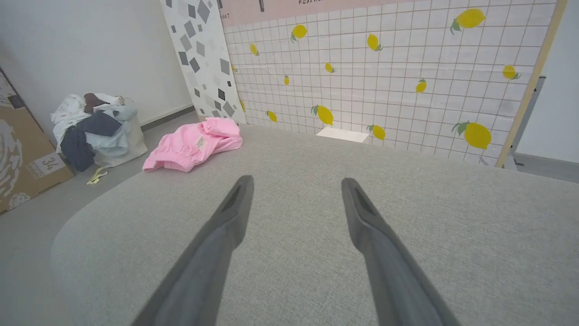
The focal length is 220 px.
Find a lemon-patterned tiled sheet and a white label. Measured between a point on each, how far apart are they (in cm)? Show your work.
Lemon-patterned tiled sheet: pixel (410, 69), depth ≈ 76.6 cm
White label: pixel (200, 143), depth ≈ 47.1 cm
Offset across the image ≈ 67.3 cm
Depth offset = 76.6 − 47.1 = 29.5 cm
Straight-line distance = √(offset across the image² + depth offset²) = √(67.3² + 29.5²) = 73.5 cm
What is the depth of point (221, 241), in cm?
7.6
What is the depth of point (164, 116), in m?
1.931
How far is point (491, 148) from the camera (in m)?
0.741
